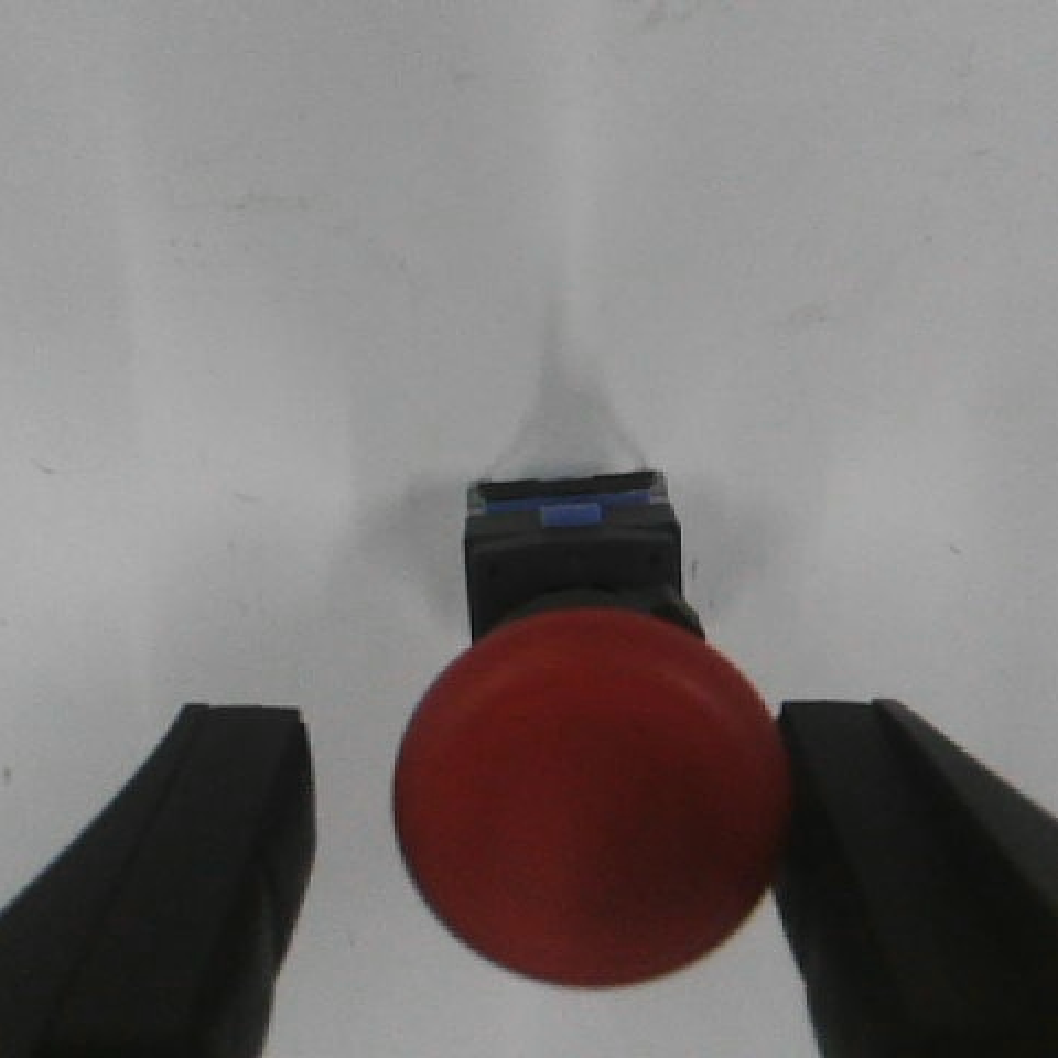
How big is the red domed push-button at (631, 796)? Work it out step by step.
Real size ≈ 3.9 cm
Edges: (395, 796), (790, 796)
Size in pixels = 790 - 395 = 395 px
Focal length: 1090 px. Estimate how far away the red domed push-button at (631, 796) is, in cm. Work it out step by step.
Depth = focal length * real size / size in pixels = 1090 * 3.9 / 395 = 10.8 cm
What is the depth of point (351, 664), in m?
0.186
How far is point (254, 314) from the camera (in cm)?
17.0
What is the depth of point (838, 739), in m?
0.109
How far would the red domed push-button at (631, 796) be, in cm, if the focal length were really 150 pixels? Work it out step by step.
Depth = focal length * real size / size in pixels = 150 * 3.9 / 395 = 1.5 cm
